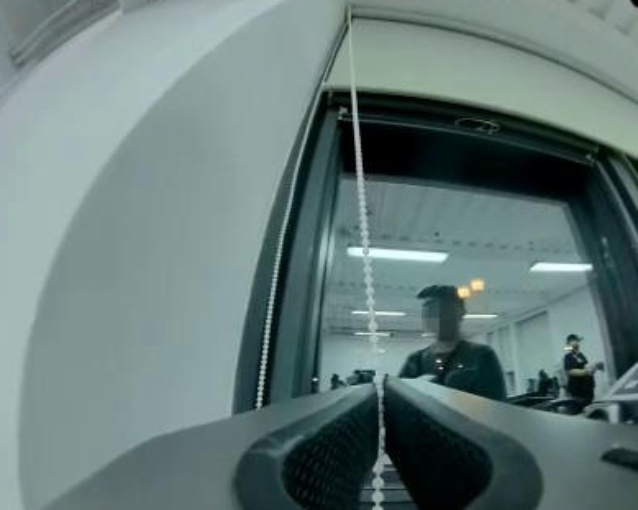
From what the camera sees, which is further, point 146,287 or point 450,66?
point 450,66

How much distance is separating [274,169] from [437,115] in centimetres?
42.8

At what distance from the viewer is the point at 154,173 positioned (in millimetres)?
162

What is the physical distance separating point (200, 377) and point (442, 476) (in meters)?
0.218

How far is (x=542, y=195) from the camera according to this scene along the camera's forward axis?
1.859 ft

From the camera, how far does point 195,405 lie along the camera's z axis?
0.199m

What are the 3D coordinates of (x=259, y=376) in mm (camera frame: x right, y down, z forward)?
(-79, 151, 298)

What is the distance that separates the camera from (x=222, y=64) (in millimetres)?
209

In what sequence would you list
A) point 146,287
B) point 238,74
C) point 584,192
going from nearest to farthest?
point 146,287
point 238,74
point 584,192

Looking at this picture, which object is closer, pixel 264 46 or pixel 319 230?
pixel 264 46

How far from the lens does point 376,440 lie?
92mm

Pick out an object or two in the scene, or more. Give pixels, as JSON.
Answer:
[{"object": "bead cord", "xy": [363, 210]}]

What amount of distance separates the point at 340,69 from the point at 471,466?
0.730 meters

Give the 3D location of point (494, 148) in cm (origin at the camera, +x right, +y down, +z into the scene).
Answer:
(44.2, -28.9, 51.1)

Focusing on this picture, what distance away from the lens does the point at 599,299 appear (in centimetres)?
39.6

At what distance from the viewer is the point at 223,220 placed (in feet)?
0.848

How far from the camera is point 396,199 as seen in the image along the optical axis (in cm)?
244.0

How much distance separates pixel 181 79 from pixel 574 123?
2.973 ft
